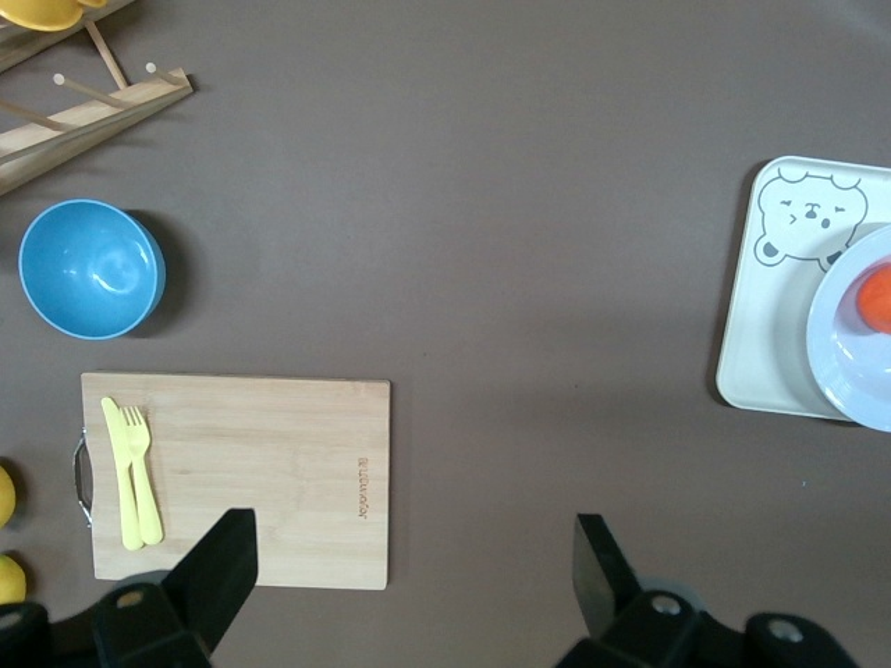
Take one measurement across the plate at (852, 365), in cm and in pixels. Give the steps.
Real span ~ 18.0 cm
Edges: (848, 249), (848, 416)
Span in pixels = 416 - 249 = 167 px
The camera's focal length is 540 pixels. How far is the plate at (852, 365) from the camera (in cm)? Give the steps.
Depth = focal length * real span / span in pixels = 540 * 18.0 / 167 = 58.2 cm
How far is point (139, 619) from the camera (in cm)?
9.8
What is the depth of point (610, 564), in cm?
12.1
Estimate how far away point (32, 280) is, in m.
0.524
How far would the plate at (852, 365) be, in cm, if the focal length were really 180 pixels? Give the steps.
Depth = focal length * real span / span in pixels = 180 * 18.0 / 167 = 19.4 cm
